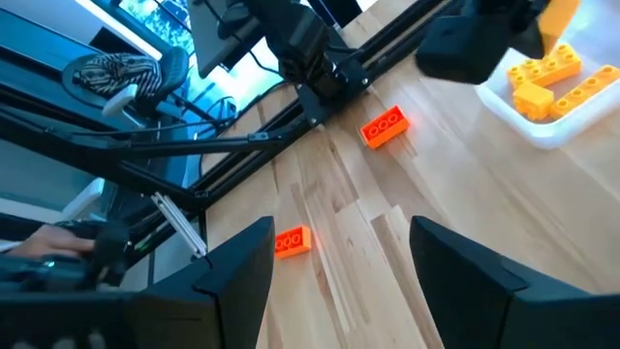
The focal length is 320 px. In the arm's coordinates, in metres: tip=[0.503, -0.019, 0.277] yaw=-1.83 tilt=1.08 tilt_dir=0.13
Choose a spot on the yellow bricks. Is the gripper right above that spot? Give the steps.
Yellow bricks: pixel (547, 72)
Where the gripper would land: (499, 328)
Error right in the image ≈ 0.128 m
Error up in the image ≈ 0.246 m
Image right, in the arm's axes = (cos(yaw), sin(yaw)) = (cos(-1.83), sin(-1.83)) = (-0.256, -0.967)
Image up, in the arm's axes = (-sin(yaw), cos(yaw)) = (0.967, -0.256)
Move = error right * image right + error up * image up = 0.128 * (-0.256, -0.967) + 0.246 * (0.967, -0.256) = (0.205, -0.187) m
New position = tip + move = (0.503, -0.019) + (0.205, -0.187) = (0.708, -0.206) m
Length of the move = sqrt(0.205^2 + (-0.187)^2) = 0.277 m
Lined up (within 0.02 m)? 0.277 >= 0.02, so no
